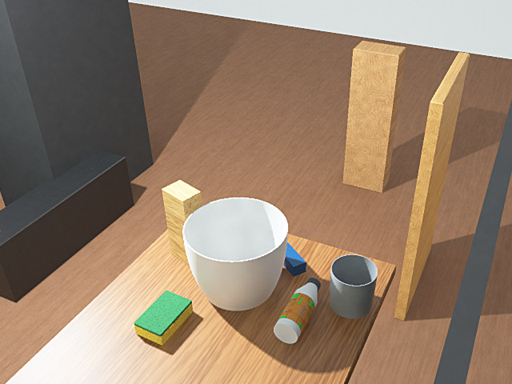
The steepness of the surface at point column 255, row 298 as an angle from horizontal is 73 deg.
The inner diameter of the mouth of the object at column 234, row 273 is 20 cm.
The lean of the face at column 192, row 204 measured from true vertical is 0 deg.
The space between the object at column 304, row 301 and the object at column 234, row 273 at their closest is 4 cm.
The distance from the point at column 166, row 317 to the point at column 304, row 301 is 26 cm.
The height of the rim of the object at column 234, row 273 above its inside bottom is 15 cm.
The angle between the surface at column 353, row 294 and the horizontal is 89 deg.
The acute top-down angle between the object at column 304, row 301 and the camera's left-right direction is 64 deg.
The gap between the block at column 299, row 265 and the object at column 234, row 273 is 3 cm.
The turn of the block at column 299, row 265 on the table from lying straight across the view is 62 deg.
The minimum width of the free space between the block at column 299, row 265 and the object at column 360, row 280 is 8 cm.
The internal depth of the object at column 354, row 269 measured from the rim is 8 cm.
